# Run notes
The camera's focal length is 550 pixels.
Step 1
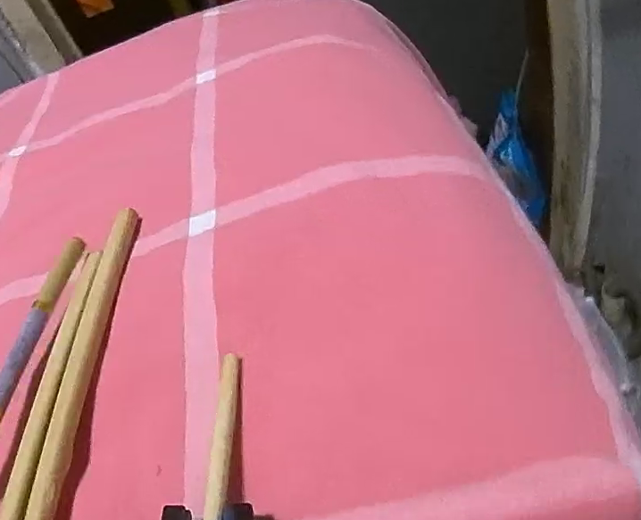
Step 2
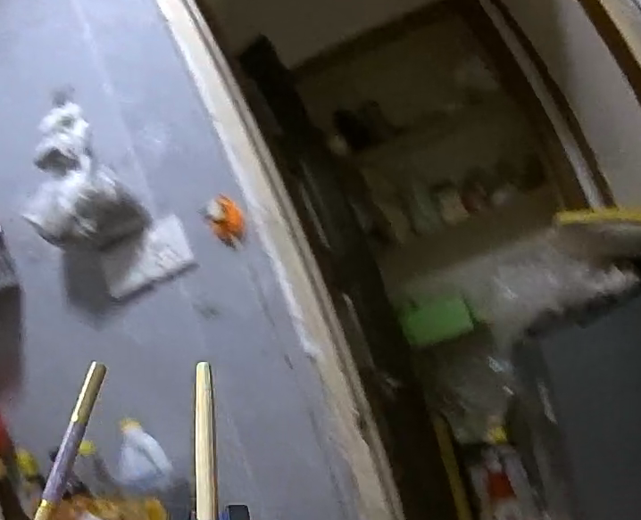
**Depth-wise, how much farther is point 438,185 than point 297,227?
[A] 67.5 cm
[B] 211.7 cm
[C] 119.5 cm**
C

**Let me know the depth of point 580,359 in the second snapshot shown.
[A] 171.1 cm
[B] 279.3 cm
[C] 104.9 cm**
C

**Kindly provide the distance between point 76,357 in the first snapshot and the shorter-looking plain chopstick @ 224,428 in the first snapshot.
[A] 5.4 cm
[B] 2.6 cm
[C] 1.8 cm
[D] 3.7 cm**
A

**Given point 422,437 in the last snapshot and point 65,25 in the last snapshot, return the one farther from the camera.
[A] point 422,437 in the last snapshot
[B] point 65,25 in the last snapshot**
A

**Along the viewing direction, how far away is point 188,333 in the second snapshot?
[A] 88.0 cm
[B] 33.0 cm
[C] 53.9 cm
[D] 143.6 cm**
A

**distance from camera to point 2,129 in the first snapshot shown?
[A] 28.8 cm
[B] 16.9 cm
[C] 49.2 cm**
A

